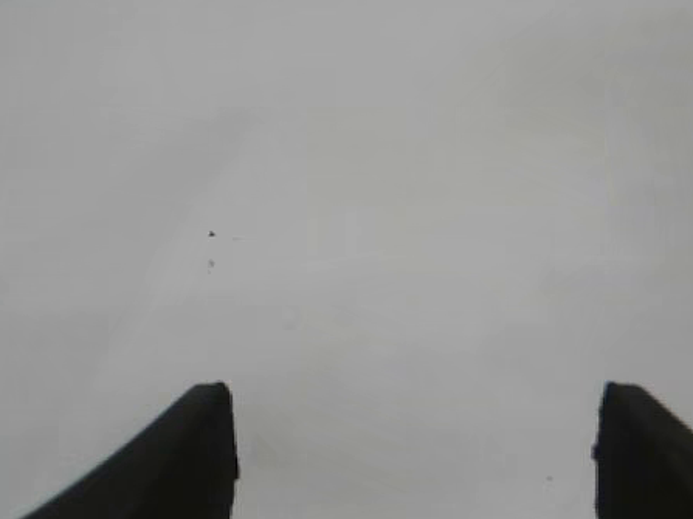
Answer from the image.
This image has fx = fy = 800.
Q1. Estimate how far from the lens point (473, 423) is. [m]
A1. Around 0.357 m.

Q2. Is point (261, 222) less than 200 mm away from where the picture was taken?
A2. No.

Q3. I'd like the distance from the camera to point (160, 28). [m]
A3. Close to 0.532 m.

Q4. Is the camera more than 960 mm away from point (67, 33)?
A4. No.

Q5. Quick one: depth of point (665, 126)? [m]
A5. The depth is 0.446 m.

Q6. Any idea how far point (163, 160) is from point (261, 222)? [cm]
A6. Close to 7.5 cm.

